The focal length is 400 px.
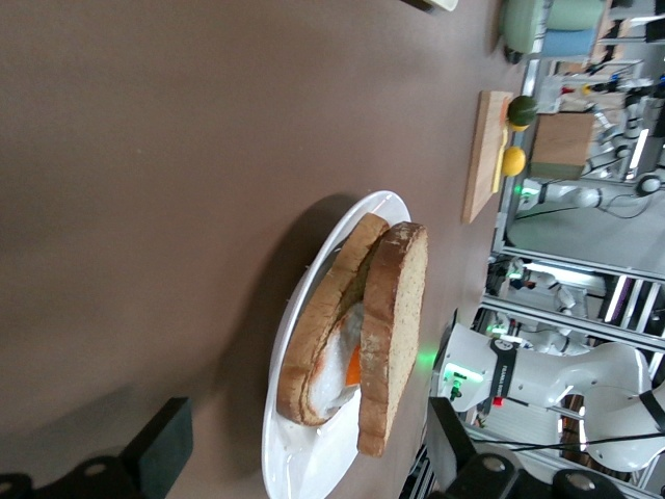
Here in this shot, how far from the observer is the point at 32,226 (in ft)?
0.374

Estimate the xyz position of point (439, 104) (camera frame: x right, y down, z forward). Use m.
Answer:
(0.120, -0.174, 0.465)

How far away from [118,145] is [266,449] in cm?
15.1

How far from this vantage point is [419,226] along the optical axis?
272mm

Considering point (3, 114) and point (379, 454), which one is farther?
point (379, 454)

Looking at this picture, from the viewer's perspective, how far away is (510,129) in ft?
3.378

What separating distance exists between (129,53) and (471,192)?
70.3 cm

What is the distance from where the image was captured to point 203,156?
0.165 metres

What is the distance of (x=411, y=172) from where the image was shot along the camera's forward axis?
16.66 inches

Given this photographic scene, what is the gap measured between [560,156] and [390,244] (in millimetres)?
2845

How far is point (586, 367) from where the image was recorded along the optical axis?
79.8 centimetres

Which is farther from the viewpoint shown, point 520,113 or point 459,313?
point 459,313

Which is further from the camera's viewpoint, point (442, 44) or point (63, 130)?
point (442, 44)

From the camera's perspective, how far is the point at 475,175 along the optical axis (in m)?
0.741

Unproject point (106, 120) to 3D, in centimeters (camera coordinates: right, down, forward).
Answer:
(-7.3, -4.3, 12.7)

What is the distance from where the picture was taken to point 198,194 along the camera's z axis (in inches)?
6.61

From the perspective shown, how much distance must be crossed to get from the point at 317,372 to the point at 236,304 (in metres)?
0.065

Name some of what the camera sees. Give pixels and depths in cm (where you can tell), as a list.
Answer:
- egg slice (333,364): 24.5 cm
- plate (272,457)
